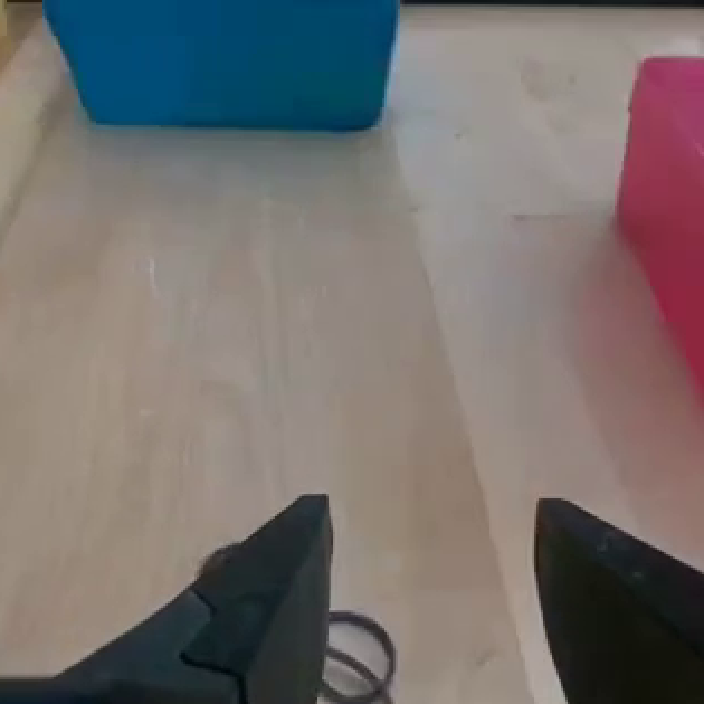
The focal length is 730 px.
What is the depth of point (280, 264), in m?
0.319
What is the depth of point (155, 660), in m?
0.060
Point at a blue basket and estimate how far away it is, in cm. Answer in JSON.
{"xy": [182, 63], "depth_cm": 37.7}
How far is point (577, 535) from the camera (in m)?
0.093
